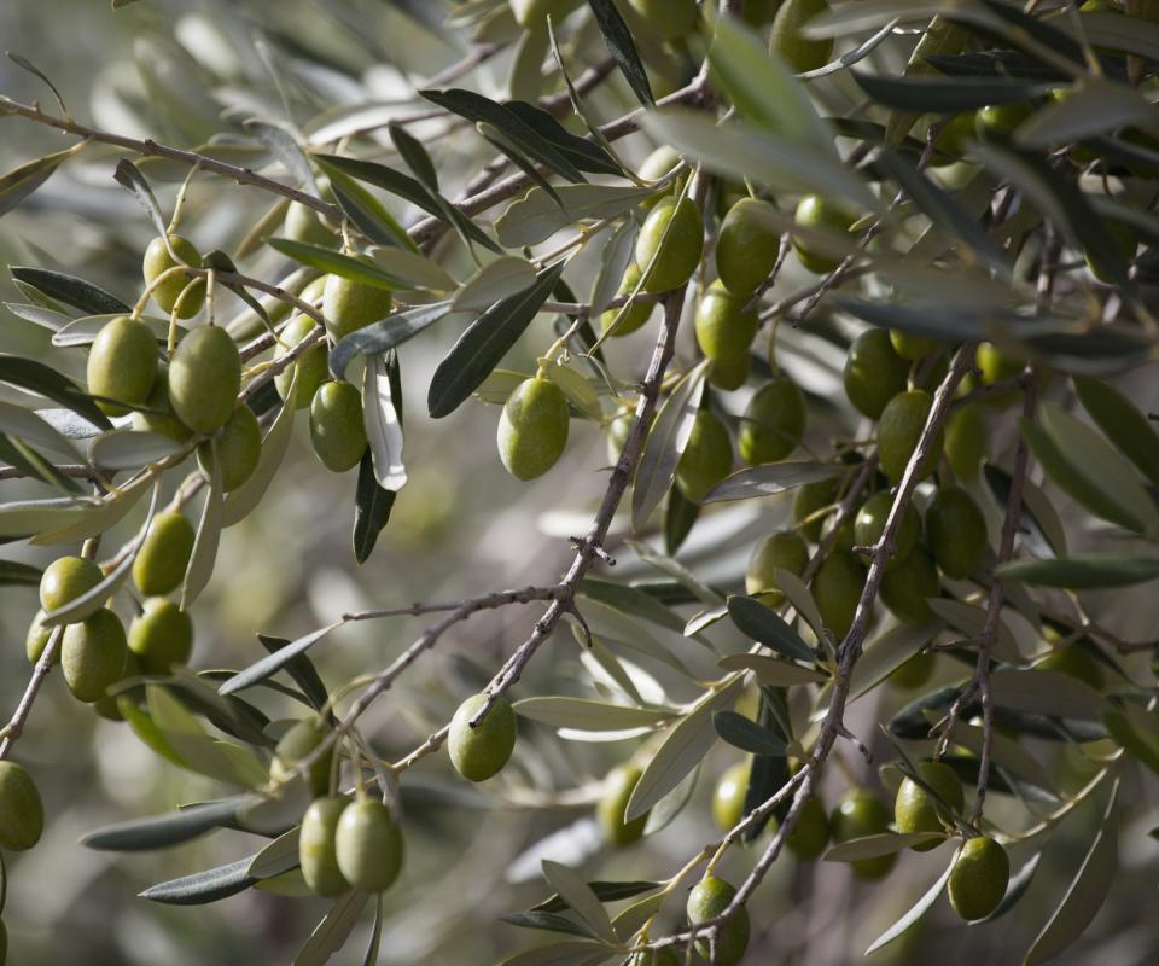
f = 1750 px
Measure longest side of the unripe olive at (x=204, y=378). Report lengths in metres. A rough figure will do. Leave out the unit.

0.02

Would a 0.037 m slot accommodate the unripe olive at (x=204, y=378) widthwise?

yes

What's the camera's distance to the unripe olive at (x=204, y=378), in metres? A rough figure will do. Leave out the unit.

0.36

